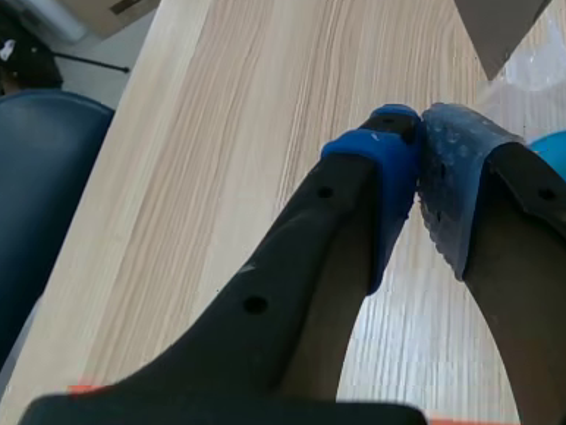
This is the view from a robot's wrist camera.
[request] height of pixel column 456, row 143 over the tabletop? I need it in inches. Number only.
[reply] 8.1
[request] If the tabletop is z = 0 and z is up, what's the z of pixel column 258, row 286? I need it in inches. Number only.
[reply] 9.5
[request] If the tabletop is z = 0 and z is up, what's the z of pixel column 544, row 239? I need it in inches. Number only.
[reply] 8.5
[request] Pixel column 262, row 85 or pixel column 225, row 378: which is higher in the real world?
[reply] pixel column 225, row 378
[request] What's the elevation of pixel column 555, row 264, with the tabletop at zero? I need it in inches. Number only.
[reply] 8.6
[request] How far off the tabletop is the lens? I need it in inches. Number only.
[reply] 11.9
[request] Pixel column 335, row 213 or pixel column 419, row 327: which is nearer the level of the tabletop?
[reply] pixel column 419, row 327
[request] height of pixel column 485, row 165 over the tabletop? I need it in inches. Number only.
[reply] 8.3
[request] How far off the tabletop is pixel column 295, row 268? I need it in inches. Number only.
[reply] 9.4
